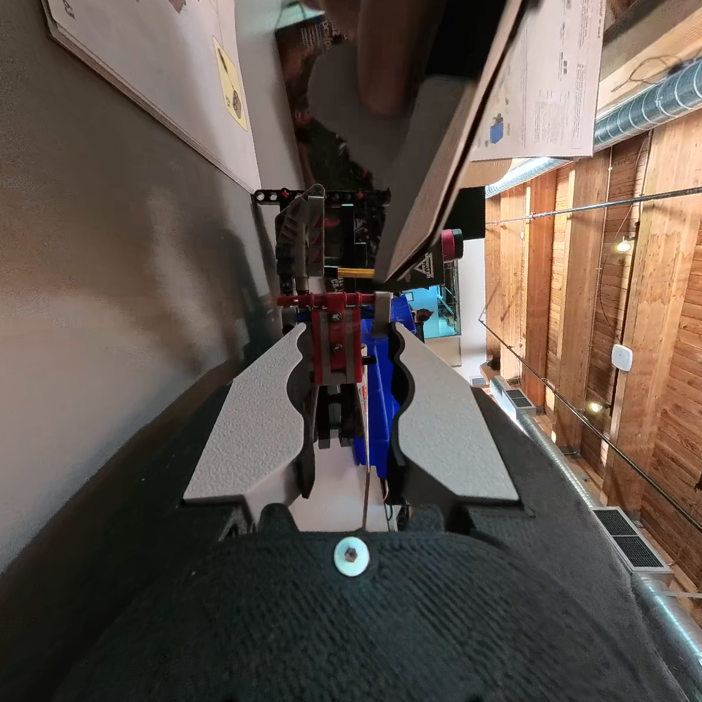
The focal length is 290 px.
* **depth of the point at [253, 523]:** 6.7 cm.
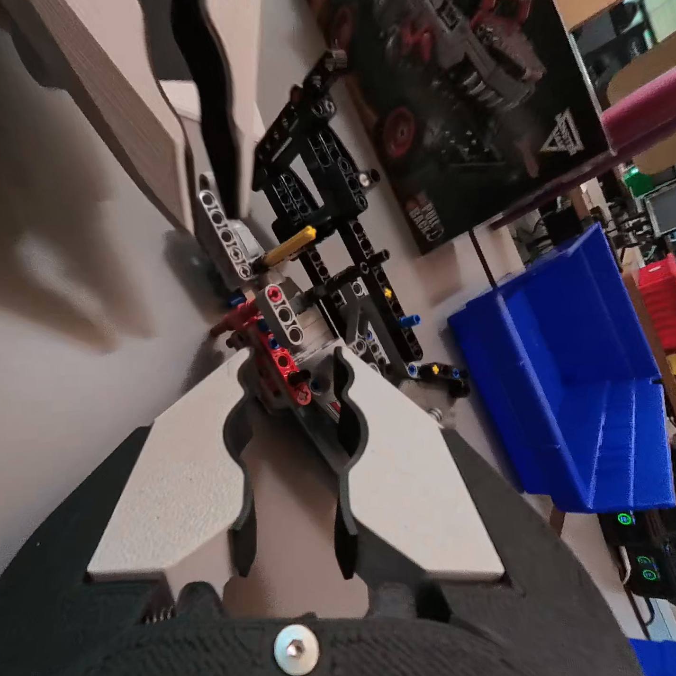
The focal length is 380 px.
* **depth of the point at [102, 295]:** 14.3 cm.
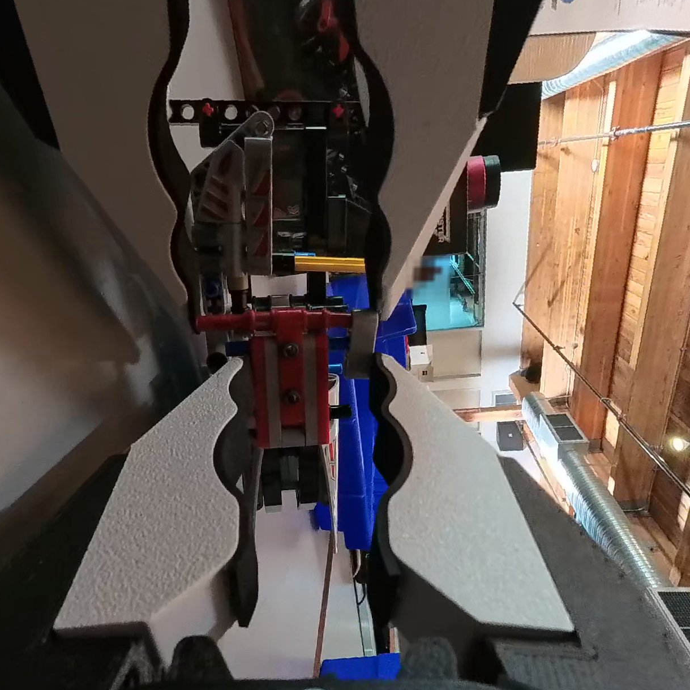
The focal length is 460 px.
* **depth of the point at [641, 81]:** 491.2 cm.
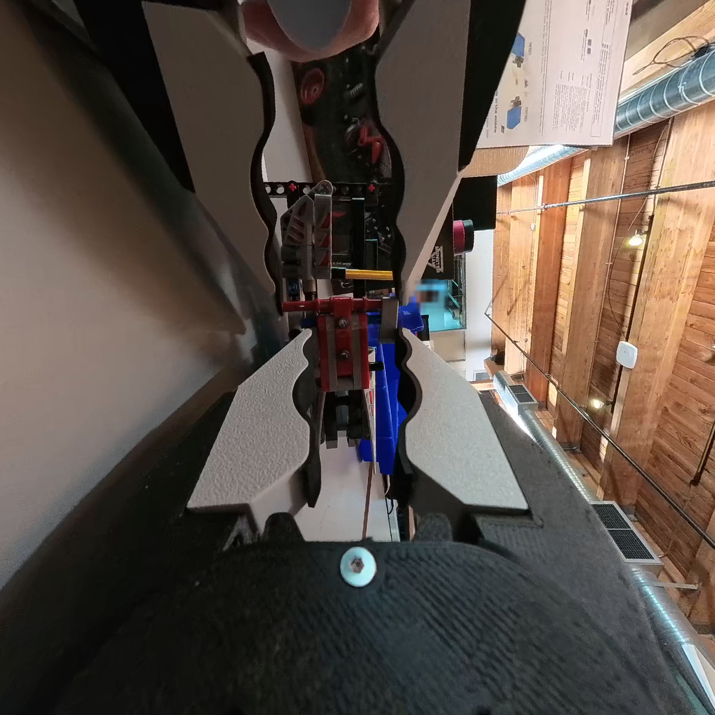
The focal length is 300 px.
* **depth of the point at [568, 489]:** 6.6 cm.
